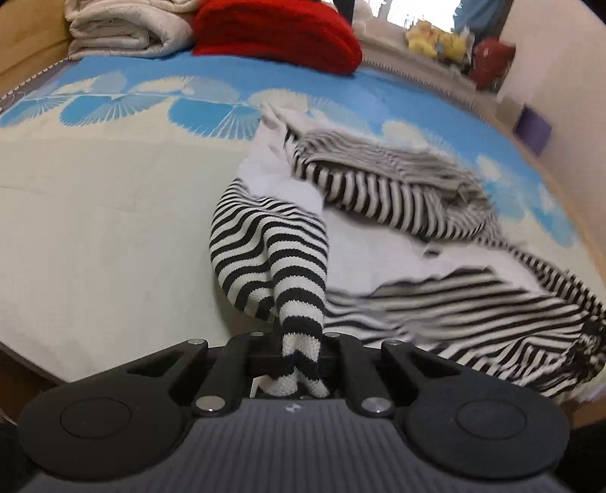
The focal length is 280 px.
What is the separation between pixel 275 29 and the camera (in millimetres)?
687

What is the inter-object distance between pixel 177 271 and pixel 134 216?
99 mm

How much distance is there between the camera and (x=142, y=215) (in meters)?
0.292

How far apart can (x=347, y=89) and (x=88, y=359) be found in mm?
879

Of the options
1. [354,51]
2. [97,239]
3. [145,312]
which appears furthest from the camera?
[354,51]

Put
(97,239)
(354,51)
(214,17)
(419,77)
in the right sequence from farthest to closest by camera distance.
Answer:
(419,77), (354,51), (214,17), (97,239)

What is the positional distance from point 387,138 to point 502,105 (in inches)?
53.53

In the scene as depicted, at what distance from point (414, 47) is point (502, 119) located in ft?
2.211

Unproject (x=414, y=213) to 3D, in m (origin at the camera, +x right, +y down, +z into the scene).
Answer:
(0.156, -0.051, 0.347)

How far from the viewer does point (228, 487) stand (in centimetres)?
3.5

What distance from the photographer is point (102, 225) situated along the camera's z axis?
27.1cm

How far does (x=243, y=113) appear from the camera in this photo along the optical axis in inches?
19.46

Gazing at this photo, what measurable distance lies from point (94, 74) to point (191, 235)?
30.46 inches

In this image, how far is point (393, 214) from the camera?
34.2cm

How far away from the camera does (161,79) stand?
0.565 metres

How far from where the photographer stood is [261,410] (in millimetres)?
58

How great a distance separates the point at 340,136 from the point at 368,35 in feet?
3.826

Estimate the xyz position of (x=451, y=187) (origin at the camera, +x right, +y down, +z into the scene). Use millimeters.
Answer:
(248, -103, 393)

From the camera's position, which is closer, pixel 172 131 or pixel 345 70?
pixel 172 131

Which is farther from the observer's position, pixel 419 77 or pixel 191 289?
pixel 419 77

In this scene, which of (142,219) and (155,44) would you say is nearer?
(142,219)

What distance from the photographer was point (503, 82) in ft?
3.545

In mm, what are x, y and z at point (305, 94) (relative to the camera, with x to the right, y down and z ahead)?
(22, -401, 635)
